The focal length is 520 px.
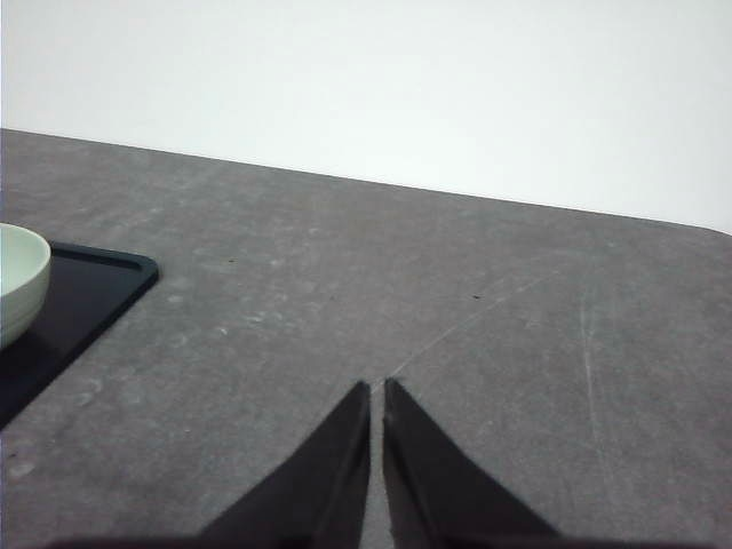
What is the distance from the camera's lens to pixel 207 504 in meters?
0.253

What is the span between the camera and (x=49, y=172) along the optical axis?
618 mm

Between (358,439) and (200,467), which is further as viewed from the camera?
(200,467)

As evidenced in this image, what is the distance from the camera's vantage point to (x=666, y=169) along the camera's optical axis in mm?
688

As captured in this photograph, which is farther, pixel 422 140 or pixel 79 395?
pixel 422 140

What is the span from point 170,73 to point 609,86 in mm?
566

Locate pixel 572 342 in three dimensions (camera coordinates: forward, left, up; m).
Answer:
(0.422, -0.160, -0.057)

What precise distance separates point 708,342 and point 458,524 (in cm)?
46.8

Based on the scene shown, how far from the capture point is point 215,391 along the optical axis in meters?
0.322

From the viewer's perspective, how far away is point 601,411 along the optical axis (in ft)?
1.148

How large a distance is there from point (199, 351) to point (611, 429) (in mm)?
277

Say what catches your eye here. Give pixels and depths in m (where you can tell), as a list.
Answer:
- green bowl (17, 280)
- tray (80, 300): 0.386 m

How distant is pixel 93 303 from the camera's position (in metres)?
0.384

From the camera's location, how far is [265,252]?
1.638ft

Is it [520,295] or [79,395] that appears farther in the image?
[520,295]

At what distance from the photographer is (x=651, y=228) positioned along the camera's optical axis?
27.56 inches

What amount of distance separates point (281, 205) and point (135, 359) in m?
0.308

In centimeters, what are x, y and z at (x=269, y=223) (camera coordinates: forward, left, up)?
(56.0, 11.5, 5.3)
